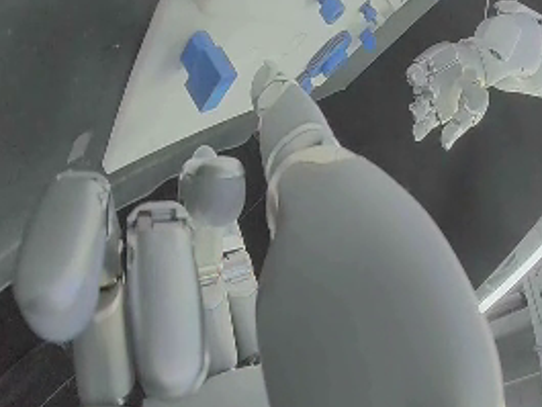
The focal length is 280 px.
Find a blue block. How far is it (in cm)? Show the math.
Position in the image: (207, 66)
Edge pixels: (185, 50), (224, 95)
Size in pixels = √((224 − 185)² + (95 − 50)²) = 60 px
Actual size ≈ 2.4 cm
Depth = focal length × actual size / size in pixels = 280 × 2.4 / 60 = 11.2 cm
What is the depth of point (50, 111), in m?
0.080
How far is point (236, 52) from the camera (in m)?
0.151
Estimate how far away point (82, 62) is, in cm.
7.8
